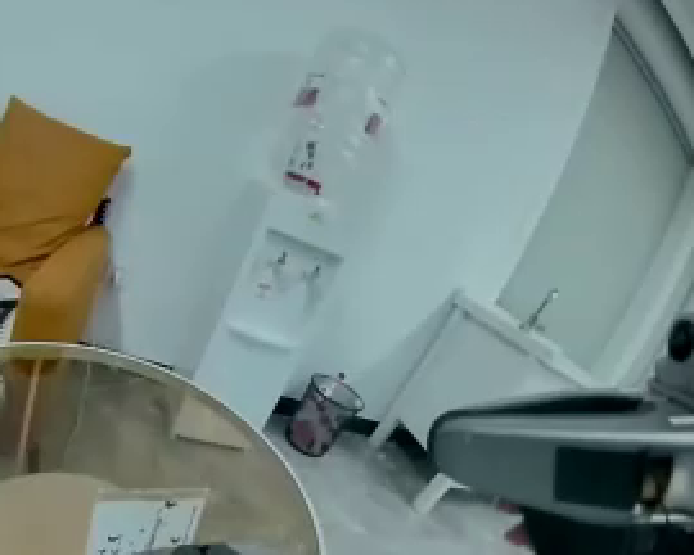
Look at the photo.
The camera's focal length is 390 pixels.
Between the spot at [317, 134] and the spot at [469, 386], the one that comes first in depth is the spot at [317, 134].
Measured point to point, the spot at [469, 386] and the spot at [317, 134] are 1.03 meters apart.
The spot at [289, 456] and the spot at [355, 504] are 0.29 meters apart.
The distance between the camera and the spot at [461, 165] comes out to 1.48 meters.
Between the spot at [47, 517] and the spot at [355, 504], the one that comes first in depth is the spot at [47, 517].
